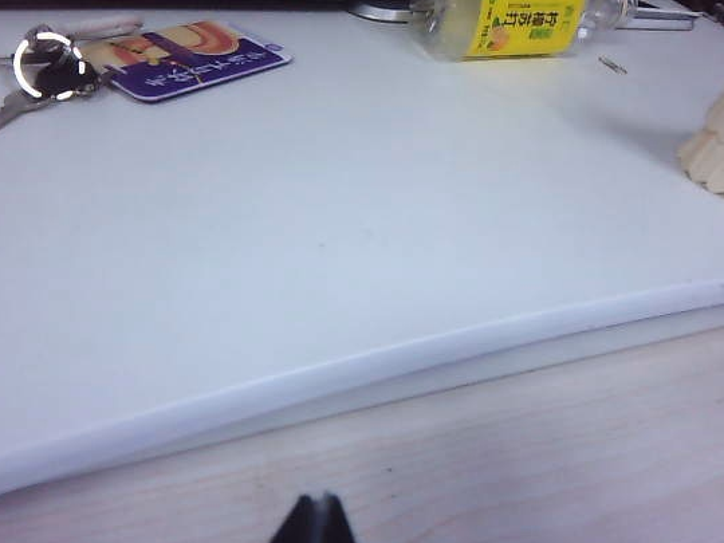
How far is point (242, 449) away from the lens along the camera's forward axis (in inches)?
7.94

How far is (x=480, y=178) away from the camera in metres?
0.31

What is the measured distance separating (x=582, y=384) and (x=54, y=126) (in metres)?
0.26

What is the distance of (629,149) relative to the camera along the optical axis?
35.1 cm

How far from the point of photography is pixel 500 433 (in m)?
0.23

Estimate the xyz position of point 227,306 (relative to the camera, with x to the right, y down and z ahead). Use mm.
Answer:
(-48, 12, 217)

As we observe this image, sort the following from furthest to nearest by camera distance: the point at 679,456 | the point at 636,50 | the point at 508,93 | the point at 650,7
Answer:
1. the point at 650,7
2. the point at 636,50
3. the point at 508,93
4. the point at 679,456

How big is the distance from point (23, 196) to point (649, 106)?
14.54 inches

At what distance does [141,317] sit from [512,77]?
1.000 ft

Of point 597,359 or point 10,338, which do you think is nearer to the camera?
point 10,338

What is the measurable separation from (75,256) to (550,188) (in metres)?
0.22

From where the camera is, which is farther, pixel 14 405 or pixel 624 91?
pixel 624 91

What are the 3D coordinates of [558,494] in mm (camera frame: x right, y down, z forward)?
(69, 79, 214)

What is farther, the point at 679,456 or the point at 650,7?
the point at 650,7

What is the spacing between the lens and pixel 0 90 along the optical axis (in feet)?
1.00

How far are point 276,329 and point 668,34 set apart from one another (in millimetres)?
489

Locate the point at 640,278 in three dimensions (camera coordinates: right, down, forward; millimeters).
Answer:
(120, 3, 261)

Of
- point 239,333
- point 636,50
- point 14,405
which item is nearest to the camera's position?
point 14,405

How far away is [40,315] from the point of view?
0.20m

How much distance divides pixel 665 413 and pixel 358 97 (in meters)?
0.23

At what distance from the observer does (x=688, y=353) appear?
0.28m

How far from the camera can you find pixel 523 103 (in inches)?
14.93

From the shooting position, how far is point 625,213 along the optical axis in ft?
0.98
